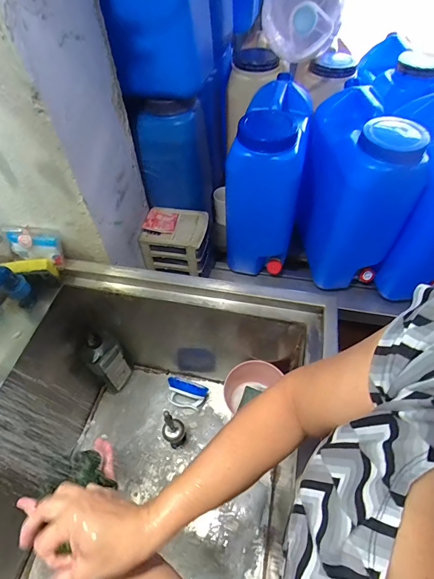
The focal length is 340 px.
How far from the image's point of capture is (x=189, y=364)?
1.02 meters

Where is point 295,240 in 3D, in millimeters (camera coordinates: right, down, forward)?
(236, -148, 1025)

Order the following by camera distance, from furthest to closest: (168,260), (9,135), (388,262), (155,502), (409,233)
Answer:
(168,260) → (388,262) → (409,233) → (9,135) → (155,502)

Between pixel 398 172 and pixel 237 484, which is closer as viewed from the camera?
pixel 237 484

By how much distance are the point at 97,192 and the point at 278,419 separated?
535 mm

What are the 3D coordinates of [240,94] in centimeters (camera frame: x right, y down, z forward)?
(7.0, -57.5, 100.2)

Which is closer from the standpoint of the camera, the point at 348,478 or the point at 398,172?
the point at 348,478

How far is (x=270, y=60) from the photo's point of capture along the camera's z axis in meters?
0.90

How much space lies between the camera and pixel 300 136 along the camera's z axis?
2.461 ft

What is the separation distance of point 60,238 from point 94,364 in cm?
32.1

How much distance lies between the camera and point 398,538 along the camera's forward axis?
0.22 m

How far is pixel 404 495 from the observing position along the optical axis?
0.727 feet

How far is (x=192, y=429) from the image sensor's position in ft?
3.06

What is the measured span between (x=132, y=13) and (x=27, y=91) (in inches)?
12.15

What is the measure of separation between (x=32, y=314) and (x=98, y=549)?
51.5cm

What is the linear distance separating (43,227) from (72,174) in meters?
0.18

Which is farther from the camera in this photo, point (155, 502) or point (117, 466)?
point (117, 466)

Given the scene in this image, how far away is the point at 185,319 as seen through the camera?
1.08 m

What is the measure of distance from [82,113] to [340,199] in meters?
0.56

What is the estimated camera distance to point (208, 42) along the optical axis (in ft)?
2.68

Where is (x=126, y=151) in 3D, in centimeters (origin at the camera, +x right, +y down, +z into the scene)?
(-20.7, -31.6, 77.6)

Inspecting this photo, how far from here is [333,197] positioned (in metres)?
0.79

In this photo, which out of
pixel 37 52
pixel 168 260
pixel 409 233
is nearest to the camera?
pixel 37 52
